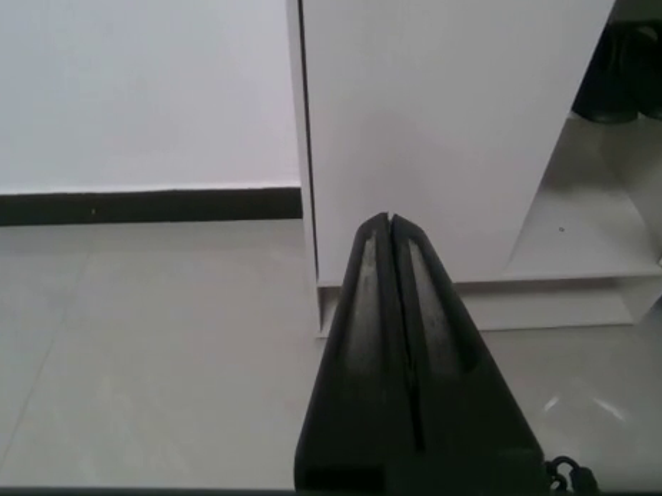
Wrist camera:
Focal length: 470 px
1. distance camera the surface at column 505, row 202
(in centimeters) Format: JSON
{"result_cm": 44.3}
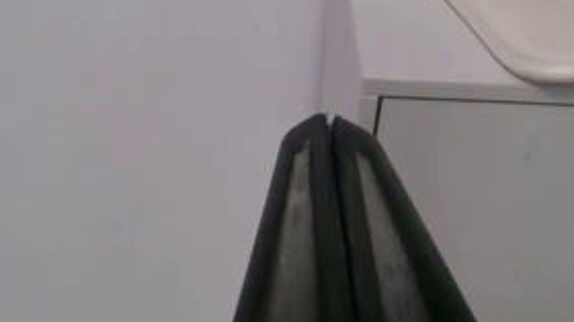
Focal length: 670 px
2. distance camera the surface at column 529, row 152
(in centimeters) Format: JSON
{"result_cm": 31.7}
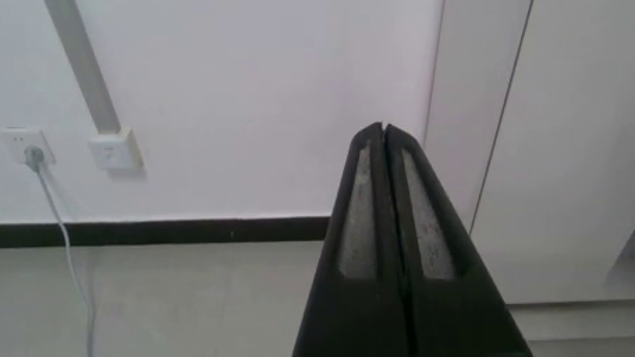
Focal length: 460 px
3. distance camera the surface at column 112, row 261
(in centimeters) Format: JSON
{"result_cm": 86.3}
